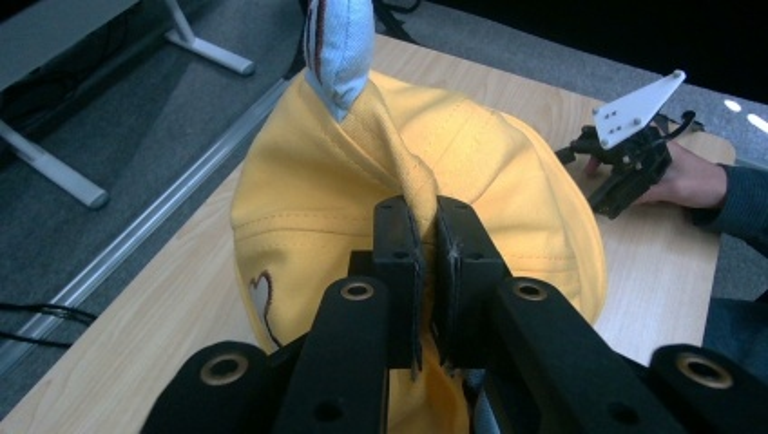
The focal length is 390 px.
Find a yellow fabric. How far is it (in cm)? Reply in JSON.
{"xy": [433, 140], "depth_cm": 14.2}
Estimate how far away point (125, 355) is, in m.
0.434
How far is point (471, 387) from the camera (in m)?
0.088
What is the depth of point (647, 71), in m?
1.483
